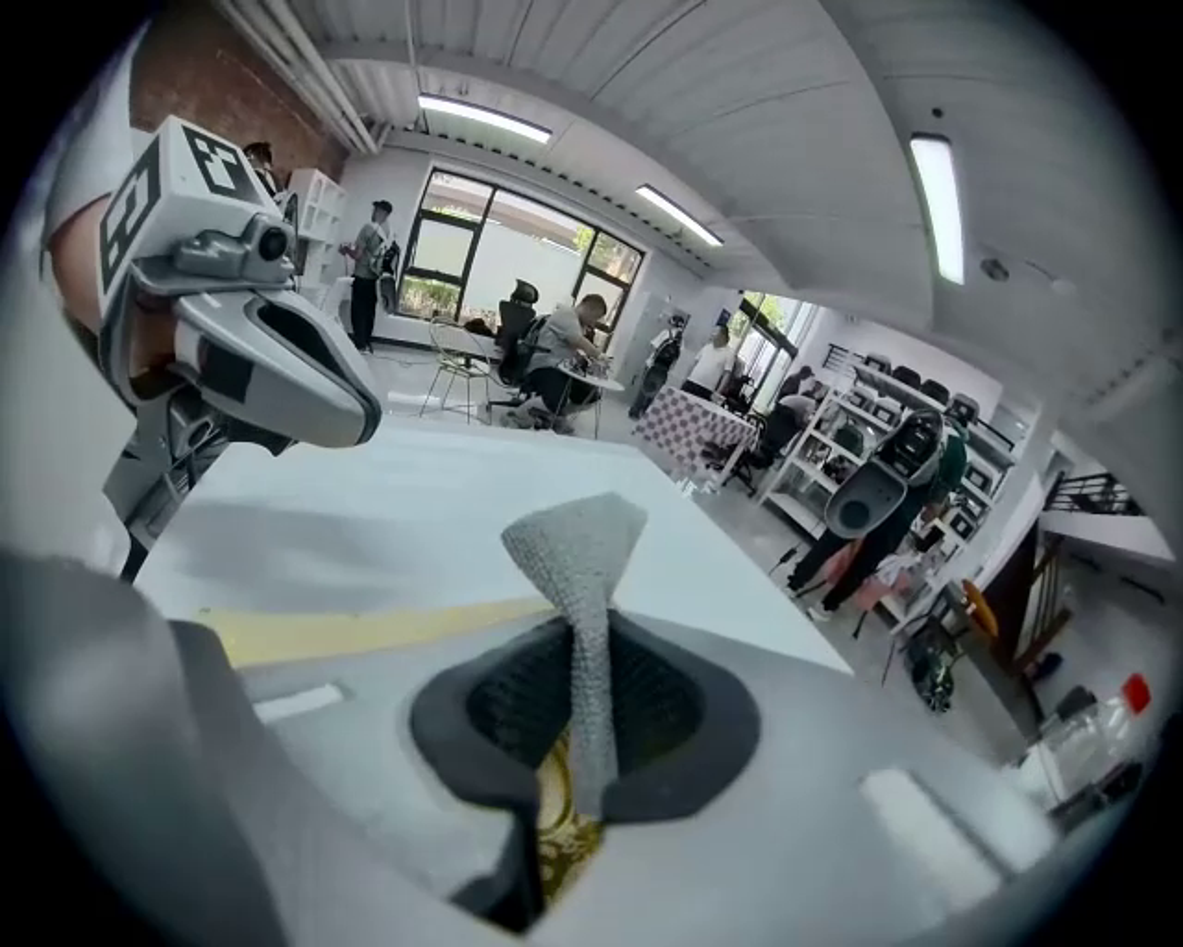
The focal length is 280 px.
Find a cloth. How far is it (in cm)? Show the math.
Pixel: (679, 422)
Edges: (675, 461), (714, 405)
Apparent span = sqrt((714 - 675)^2 + (461 - 405)^2) = 68 px
Actual span: about 57.4 cm
Depth = focal length * actual span / apparent span = 280 * 57.4 / 68 = 236.4 cm
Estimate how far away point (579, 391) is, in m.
2.279
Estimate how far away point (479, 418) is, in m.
2.294
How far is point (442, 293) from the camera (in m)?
3.512
